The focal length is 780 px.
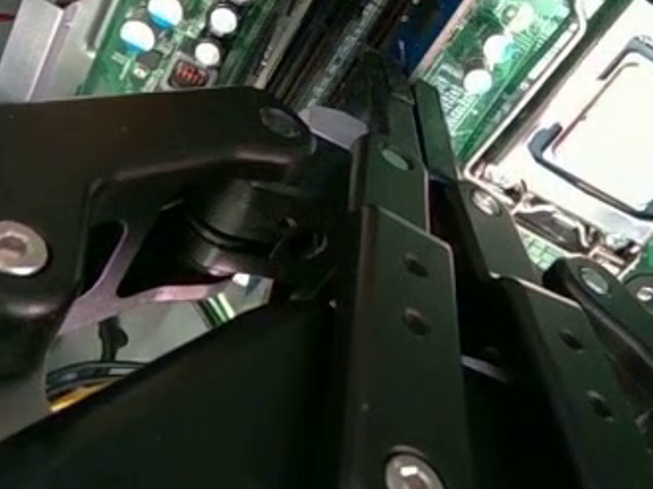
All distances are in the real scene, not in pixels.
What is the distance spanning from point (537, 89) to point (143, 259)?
0.104 m

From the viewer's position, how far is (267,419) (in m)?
0.076

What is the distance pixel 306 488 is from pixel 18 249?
0.115 ft

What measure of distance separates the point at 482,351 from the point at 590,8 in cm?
9.5

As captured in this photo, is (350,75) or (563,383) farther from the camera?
(350,75)

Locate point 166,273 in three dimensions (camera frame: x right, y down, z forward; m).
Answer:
(-0.023, 0.004, 0.115)

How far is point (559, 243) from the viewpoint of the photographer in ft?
0.662

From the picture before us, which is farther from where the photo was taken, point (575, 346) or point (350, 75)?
point (350, 75)

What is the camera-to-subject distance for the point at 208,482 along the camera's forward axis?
0.222 feet

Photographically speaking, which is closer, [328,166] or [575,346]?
[575,346]

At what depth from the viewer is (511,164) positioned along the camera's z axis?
18.7cm

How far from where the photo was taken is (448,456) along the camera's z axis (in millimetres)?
73

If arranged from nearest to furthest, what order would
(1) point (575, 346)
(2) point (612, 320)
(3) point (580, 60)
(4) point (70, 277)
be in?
1. (4) point (70, 277)
2. (1) point (575, 346)
3. (2) point (612, 320)
4. (3) point (580, 60)

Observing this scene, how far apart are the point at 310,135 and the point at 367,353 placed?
48 millimetres

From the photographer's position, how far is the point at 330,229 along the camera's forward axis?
0.114 meters

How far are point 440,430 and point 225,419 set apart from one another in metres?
0.020

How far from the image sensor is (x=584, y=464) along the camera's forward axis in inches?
3.12

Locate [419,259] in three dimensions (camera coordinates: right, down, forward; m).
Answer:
(0.012, 0.002, 0.099)

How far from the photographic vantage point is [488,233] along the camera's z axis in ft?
0.402

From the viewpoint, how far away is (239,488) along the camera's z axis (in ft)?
0.225

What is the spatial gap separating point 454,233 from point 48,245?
66mm

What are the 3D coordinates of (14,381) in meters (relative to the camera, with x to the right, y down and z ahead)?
(-0.030, 0.013, 0.076)

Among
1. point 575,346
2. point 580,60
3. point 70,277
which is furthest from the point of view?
point 580,60
